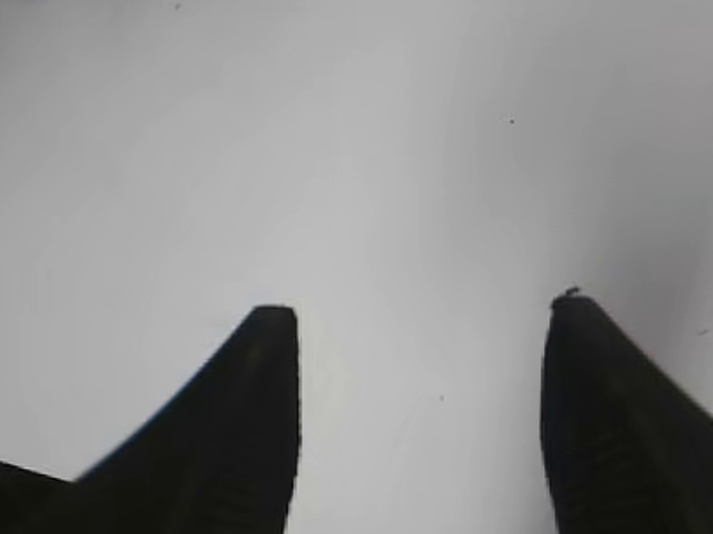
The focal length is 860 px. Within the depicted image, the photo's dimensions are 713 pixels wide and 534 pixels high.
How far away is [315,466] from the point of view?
1.350 ft

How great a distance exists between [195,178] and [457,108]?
0.125 m

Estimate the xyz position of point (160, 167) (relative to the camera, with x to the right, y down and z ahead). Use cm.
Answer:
(-9.0, -4.6, 40.5)

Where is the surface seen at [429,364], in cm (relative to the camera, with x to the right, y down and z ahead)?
(3.4, 4.5, 39.8)

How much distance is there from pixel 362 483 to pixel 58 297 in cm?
16.5

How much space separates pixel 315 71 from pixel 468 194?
0.294ft

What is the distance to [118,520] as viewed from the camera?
7.5cm

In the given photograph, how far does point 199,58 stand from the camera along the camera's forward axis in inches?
15.62

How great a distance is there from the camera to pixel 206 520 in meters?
0.078

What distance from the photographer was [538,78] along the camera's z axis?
1.232 feet

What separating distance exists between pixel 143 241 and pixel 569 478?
0.332 metres

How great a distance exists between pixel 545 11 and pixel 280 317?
300 mm

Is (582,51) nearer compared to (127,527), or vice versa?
(127,527)

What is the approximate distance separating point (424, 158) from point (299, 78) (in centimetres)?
6.8

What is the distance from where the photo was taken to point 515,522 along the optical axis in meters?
0.401

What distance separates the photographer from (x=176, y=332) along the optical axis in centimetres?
41.3

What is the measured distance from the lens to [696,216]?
0.373 metres

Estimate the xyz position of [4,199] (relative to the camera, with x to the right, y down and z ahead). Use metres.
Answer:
(-0.163, -0.032, 0.418)

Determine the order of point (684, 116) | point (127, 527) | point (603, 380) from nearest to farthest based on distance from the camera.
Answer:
point (127, 527) < point (603, 380) < point (684, 116)

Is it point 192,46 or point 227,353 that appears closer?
point 227,353

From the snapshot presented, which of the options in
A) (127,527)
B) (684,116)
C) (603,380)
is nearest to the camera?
(127,527)

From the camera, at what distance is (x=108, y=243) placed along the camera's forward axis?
0.413m

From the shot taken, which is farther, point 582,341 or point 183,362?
point 183,362
